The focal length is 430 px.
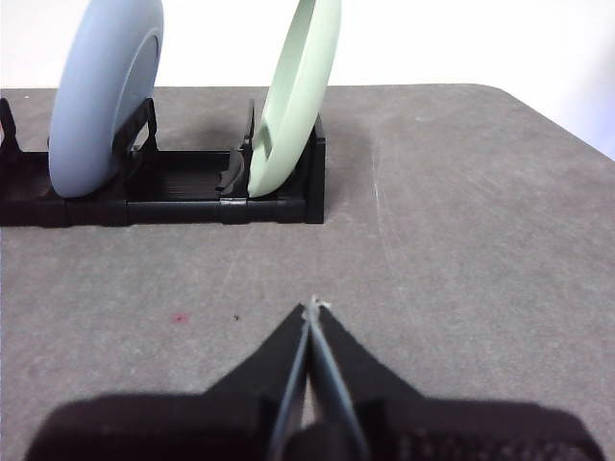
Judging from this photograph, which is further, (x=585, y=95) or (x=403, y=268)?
(x=585, y=95)

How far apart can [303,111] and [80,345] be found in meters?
0.207

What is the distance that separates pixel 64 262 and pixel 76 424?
1.053 feet

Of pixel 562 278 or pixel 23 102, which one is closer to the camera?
pixel 562 278

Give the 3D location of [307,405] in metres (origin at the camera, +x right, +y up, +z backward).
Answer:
(-0.004, -0.096, -0.236)

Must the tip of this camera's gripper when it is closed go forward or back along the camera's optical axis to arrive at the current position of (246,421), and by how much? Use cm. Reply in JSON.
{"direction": "back", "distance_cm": 8.0}

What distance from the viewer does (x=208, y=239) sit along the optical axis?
0.360m

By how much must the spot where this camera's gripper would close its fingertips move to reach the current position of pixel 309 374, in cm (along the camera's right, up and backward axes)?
(-0.1, -1.3, 1.7)

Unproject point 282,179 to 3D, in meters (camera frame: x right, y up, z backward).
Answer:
(-0.026, 0.040, -0.342)

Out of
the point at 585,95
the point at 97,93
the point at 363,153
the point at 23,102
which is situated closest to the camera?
the point at 97,93

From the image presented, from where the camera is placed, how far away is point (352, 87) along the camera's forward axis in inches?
28.59

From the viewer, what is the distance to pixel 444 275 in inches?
12.98

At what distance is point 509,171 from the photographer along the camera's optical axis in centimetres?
47.6

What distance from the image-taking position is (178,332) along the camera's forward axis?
0.907 feet

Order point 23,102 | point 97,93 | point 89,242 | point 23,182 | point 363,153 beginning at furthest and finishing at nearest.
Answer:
1. point 23,102
2. point 363,153
3. point 23,182
4. point 89,242
5. point 97,93

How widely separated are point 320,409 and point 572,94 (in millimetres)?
844

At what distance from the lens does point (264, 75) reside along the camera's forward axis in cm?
70.2

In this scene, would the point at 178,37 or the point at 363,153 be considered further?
the point at 178,37

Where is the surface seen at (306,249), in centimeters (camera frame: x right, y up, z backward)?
(-0.8, -1.6, -35.4)

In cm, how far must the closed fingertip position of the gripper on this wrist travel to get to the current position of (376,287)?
18.9

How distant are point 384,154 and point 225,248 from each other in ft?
0.802

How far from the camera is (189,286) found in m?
0.312

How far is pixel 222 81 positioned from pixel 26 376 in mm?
560

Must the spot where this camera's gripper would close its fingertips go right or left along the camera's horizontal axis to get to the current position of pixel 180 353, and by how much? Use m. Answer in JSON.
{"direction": "left", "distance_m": 0.081}

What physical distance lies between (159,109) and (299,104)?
15.24 inches

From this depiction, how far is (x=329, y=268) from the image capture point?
0.334 metres

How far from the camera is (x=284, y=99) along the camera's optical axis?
0.444 m
